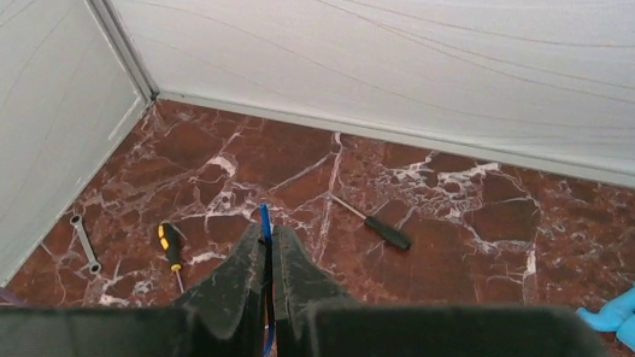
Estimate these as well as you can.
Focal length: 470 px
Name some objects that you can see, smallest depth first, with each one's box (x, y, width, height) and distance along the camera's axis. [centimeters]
black screwdriver: [330, 195, 81, 56], 65.8 cm
yellow and black screwdriver: [158, 221, 26, 72], 73.0 cm
metal wrench: [70, 215, 31, 59], 81.1 cm

